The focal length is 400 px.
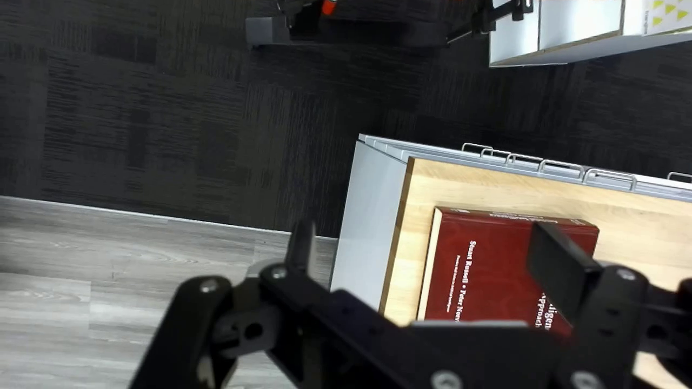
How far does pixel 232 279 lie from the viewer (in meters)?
1.483

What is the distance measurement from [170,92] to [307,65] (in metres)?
0.459

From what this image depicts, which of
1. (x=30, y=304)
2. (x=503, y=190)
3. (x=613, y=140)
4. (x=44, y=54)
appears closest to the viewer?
(x=503, y=190)

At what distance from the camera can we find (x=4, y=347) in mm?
1435

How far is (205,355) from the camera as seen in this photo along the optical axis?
86 millimetres

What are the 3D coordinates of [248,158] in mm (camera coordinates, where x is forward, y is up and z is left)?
(1385, 129, 350)

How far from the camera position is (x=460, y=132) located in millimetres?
1460

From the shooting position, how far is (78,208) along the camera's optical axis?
1.368 meters

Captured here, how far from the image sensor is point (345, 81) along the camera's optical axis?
136.8cm

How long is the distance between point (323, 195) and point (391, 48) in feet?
1.864

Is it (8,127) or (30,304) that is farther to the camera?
(30,304)

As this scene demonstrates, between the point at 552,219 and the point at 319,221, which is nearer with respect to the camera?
the point at 552,219

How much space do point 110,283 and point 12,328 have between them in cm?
37.8

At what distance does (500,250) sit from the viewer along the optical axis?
56.7 cm

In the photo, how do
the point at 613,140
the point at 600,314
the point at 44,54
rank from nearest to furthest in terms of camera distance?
the point at 600,314, the point at 44,54, the point at 613,140

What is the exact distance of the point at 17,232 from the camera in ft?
4.474

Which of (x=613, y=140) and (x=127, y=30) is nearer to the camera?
(x=127, y=30)

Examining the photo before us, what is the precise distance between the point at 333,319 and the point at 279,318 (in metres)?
0.031

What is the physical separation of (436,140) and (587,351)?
142.3 cm

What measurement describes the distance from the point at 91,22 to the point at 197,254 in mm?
823

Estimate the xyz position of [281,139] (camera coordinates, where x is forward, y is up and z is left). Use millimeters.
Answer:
(1384, 195, 232)

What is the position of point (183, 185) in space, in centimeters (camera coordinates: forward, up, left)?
(138.2, 3.6, 57.5)

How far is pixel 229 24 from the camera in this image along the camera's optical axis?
1.281m
